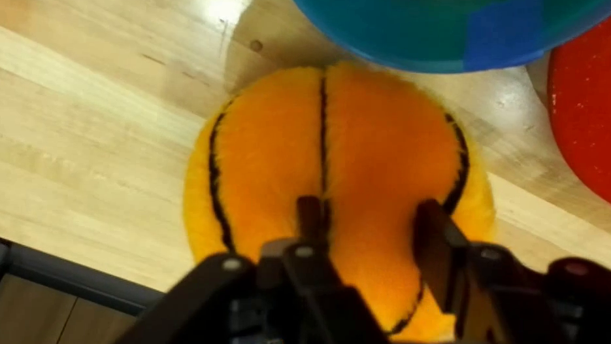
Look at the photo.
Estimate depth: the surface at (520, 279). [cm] Roughly 11.6 centimeters from the viewpoint.
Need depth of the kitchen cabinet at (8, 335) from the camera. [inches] Somewhere near 80.2 inches.
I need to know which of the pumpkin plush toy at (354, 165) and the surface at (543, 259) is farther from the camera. Probably the surface at (543, 259).
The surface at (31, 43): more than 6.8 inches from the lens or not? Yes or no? Yes.
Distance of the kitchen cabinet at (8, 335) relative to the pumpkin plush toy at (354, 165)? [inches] It comes to 94.5 inches.
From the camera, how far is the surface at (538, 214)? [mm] 298 millimeters or so.
